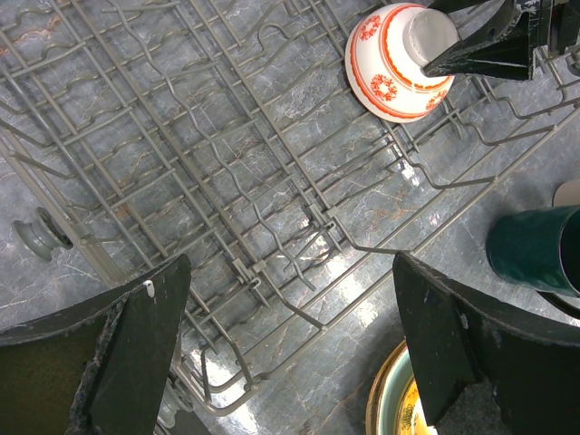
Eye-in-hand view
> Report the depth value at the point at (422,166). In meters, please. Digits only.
0.364
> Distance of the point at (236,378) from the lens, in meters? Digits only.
0.257
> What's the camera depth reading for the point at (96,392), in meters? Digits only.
0.080
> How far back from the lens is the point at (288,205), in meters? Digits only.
0.327
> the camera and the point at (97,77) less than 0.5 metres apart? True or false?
True.
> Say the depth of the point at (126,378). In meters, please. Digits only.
0.094
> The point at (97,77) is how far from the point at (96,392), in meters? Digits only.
0.282
